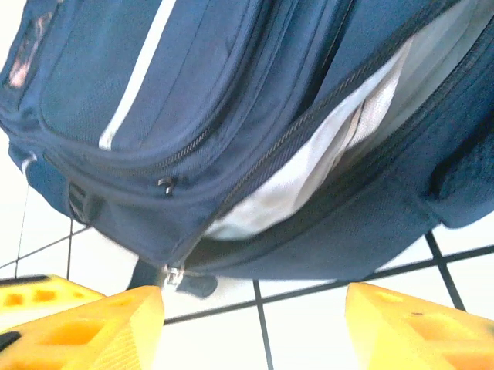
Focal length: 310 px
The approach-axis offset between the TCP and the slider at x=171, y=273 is 4 centimeters.
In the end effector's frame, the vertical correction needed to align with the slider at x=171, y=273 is 3 centimeters down.
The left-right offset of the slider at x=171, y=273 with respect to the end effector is 4 centimeters left.
